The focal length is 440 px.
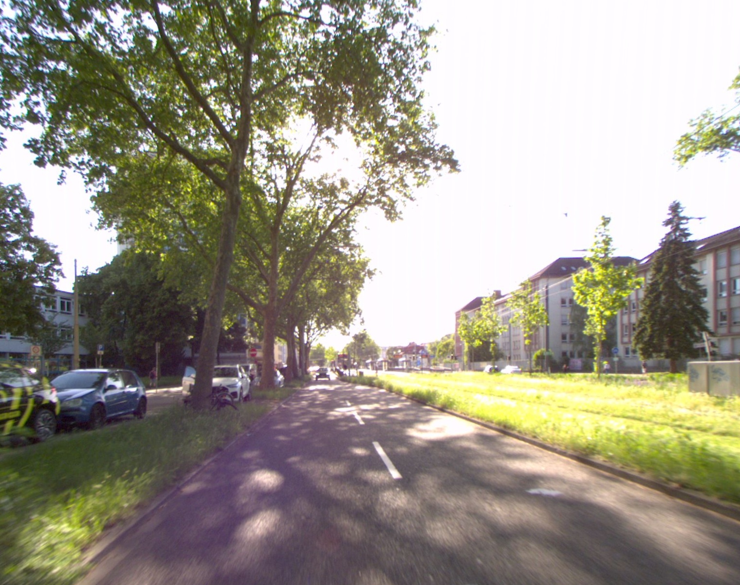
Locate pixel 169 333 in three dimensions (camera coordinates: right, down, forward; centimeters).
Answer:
(-1906, 382, 3951)

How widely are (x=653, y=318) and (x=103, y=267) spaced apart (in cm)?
6765

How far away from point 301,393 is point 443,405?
44.3 ft

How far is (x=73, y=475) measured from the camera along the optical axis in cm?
495

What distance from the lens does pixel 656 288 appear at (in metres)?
51.4

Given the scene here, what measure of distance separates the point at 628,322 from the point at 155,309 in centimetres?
6480

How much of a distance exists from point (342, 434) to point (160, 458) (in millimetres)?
4938

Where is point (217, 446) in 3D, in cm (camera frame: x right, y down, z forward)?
(-277, 274, 731)

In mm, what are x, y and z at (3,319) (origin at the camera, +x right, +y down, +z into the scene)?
(-21157, 1453, 23362)

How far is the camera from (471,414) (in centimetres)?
1239

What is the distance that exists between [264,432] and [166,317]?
108ft

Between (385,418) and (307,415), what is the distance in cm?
286

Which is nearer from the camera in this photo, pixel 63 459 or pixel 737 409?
pixel 63 459

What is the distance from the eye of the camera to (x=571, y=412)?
13.1m

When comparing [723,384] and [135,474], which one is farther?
[723,384]

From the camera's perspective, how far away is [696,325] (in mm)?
48078

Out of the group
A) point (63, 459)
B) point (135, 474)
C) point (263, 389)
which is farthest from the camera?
point (263, 389)

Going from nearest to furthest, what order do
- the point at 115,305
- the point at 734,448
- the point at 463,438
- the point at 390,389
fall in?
the point at 734,448, the point at 463,438, the point at 390,389, the point at 115,305

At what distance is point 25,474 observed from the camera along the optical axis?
4940 mm

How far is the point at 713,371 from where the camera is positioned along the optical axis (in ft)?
49.0

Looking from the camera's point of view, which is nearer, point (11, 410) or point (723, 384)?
point (11, 410)

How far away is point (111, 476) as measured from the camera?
517cm

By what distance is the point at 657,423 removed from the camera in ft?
35.1
